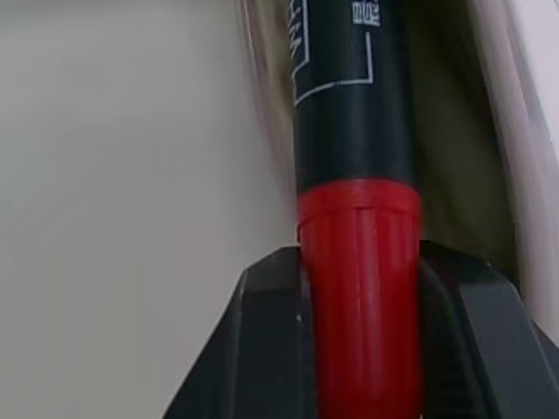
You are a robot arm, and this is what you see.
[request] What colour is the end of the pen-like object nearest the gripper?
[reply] Red
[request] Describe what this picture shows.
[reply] A close-up of a pen-like object with printed white markings between two dark gripper fingers, with a pale surface to the left.
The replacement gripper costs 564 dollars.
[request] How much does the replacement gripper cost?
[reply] The replacement gripper costs 564 dollars.
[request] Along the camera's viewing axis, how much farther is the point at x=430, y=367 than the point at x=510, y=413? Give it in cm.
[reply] 2.1 cm
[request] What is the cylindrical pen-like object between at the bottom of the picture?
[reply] The two dark gripper fingers
